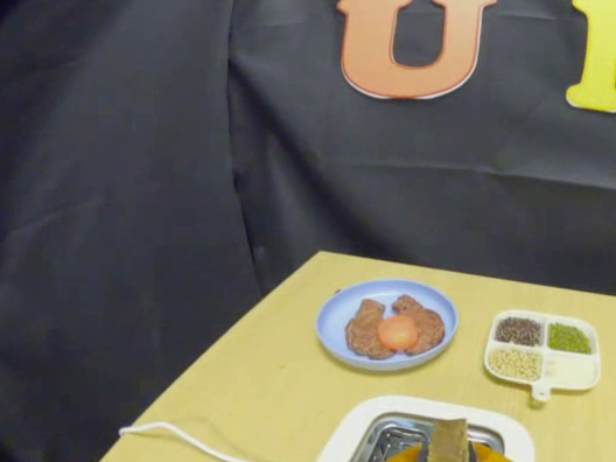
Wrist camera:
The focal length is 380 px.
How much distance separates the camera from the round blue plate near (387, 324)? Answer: 499 mm
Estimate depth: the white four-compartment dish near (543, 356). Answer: 384 mm
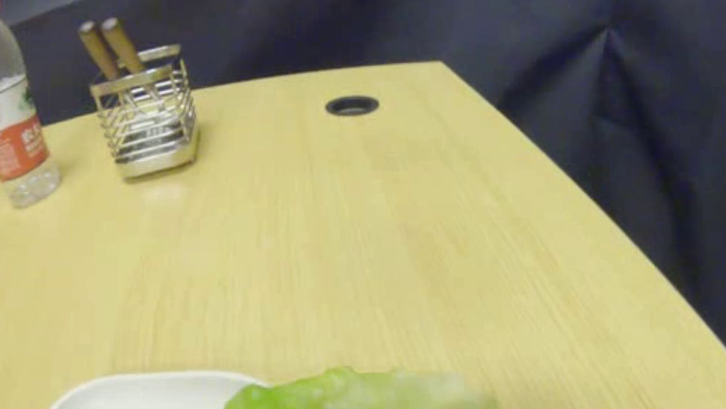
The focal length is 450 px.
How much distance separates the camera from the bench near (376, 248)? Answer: 284 mm
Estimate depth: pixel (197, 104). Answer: 552 mm
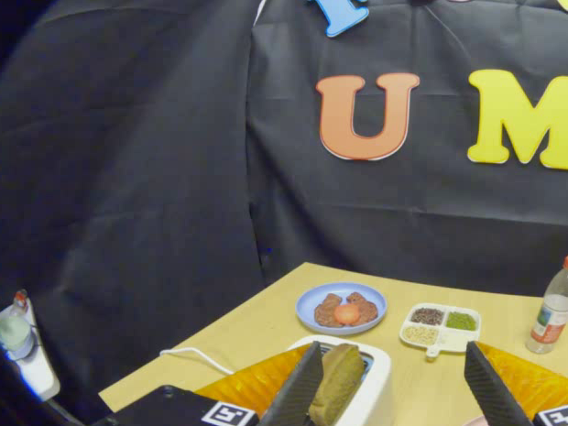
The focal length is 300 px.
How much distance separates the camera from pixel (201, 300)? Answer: 941 mm
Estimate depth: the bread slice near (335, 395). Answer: 207 mm
